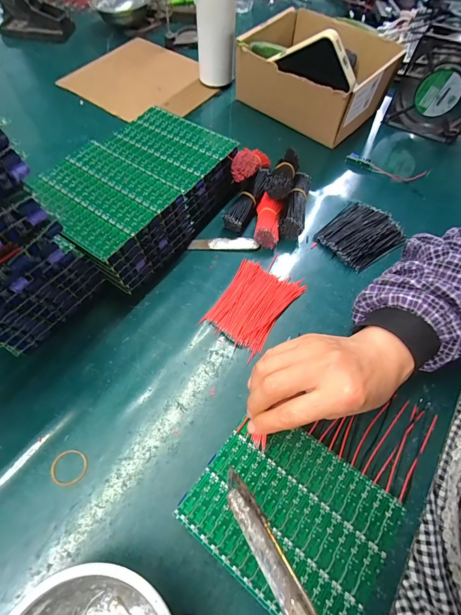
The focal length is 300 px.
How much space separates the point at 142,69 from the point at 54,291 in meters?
0.531

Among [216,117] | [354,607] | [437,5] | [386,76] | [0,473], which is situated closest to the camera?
[354,607]

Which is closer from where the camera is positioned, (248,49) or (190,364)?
(190,364)

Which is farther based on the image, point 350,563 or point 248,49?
point 248,49

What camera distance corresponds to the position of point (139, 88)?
59.2 cm

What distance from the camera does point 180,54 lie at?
630 mm

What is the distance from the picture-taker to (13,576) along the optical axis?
0.707ft

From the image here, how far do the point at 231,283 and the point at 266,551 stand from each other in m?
0.263

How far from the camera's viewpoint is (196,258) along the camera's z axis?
1.290 ft

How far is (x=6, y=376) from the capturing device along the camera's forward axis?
0.297 m

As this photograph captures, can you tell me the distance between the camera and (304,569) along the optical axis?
0.724 ft

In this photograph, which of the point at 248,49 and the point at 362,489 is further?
the point at 248,49

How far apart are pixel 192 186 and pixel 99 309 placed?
0.185 m

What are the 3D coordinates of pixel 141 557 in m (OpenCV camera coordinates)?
(-0.074, 0.207, 0.230)

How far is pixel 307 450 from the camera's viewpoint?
26.6 centimetres

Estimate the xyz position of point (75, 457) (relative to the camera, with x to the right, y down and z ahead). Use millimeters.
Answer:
(-146, 141, 263)

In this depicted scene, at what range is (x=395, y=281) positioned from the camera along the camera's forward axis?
11.56 inches

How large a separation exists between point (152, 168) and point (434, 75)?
0.426 metres

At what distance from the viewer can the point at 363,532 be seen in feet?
0.771

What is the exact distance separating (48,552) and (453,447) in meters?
0.422

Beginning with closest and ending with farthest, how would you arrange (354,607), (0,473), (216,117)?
(354,607), (0,473), (216,117)

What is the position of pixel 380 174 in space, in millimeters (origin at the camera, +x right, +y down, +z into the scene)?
(226, -199, 476)

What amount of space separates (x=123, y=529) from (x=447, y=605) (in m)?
0.326
